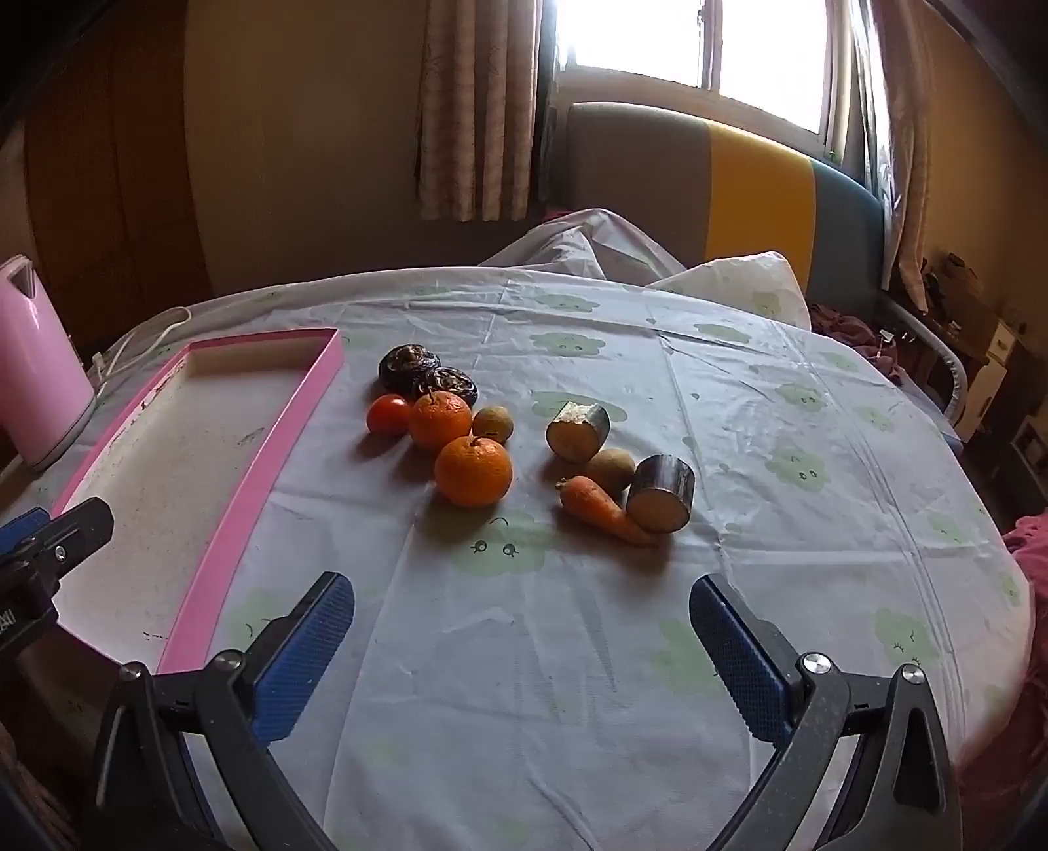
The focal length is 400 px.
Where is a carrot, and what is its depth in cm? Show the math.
Position in the image: (583, 497)
Endpoints: (563, 479), (630, 543)
Apparent size = sqrt((630 - 563)^2 + (543 - 479)^2) = 93 px
Actual size ≈ 4.9 cm
Distance = focal length * actual size / apparent size = 400 * 4.9 / 93 = 21.1 cm
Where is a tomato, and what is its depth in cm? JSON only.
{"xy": [387, 415], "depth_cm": 24.7}
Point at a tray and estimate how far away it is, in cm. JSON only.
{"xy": [187, 468], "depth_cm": 21.6}
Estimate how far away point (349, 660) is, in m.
0.15
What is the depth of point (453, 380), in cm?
27.2
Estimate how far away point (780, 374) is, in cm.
34.6
